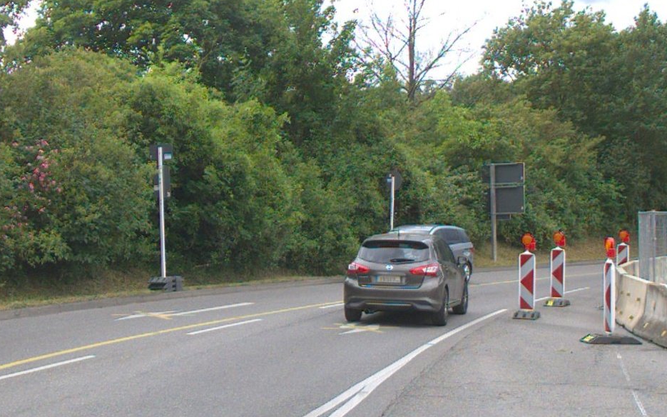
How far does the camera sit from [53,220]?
2265cm

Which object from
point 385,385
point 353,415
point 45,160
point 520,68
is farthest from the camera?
point 520,68

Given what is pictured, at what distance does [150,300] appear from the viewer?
2350 centimetres

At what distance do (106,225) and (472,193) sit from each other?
2325 centimetres

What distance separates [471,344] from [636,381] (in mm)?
4282

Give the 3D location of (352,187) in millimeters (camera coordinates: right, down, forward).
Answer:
(551, -620, 35738)

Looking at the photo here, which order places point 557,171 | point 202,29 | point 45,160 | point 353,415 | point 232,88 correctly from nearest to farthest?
1. point 353,415
2. point 45,160
3. point 202,29
4. point 232,88
5. point 557,171

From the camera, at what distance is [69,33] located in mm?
35906

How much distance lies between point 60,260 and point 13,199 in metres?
2.10

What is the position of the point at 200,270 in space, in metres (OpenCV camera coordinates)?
(-3.40, 1.52, 29.24)

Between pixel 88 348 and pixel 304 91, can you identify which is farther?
pixel 304 91

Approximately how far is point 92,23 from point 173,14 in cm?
260

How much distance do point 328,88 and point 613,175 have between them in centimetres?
2199

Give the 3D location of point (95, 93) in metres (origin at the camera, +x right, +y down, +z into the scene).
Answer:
(-5.70, -2.62, 27.32)

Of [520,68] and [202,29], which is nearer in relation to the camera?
[202,29]

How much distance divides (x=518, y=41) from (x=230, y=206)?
32906 mm

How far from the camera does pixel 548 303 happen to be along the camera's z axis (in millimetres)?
25753

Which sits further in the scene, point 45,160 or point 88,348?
point 45,160

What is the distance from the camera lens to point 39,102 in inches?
938

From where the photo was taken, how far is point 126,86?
27501 mm

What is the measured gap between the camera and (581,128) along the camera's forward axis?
185 ft

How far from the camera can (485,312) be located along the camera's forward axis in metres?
23.2

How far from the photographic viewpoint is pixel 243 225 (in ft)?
96.6
